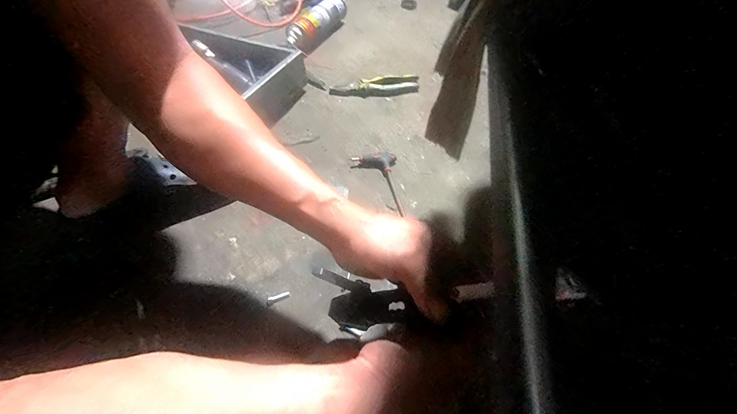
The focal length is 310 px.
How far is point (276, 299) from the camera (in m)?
0.40
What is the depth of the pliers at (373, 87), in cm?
70.0
